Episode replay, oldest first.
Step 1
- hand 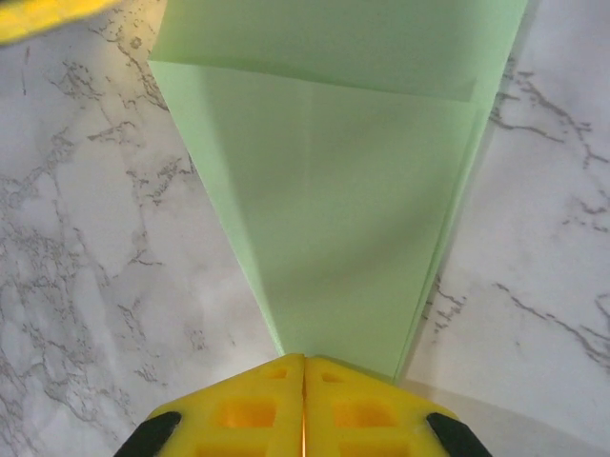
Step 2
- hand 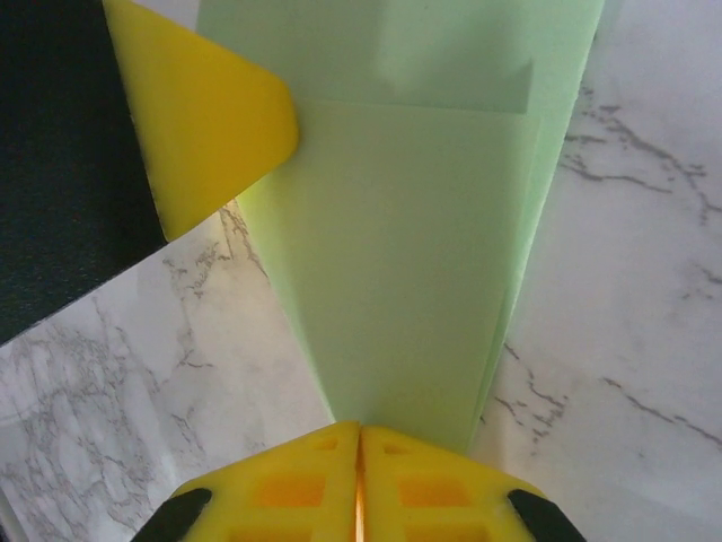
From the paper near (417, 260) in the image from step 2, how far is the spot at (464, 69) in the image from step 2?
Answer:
About 3.4 centimeters.
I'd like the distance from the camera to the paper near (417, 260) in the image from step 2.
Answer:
About 8.3 centimeters.
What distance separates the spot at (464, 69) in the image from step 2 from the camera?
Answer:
About 7.4 centimeters.
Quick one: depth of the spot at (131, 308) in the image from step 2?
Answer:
About 14.9 centimeters.
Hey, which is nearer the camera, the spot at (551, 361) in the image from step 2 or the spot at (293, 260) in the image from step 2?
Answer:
The spot at (551, 361) in the image from step 2.
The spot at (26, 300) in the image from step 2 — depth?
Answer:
About 6.4 centimeters.
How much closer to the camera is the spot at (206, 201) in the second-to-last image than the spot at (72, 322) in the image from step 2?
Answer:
6.7 centimeters.
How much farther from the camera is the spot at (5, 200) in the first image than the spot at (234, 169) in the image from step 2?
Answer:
10.4 centimeters.
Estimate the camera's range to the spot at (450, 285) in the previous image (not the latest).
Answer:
About 7.7 centimeters.
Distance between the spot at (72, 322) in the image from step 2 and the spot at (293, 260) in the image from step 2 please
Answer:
About 12.9 centimeters.
